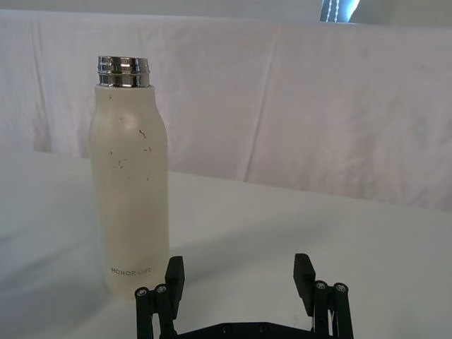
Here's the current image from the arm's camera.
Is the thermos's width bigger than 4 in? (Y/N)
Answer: N
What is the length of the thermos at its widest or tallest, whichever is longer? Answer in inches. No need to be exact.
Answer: 9
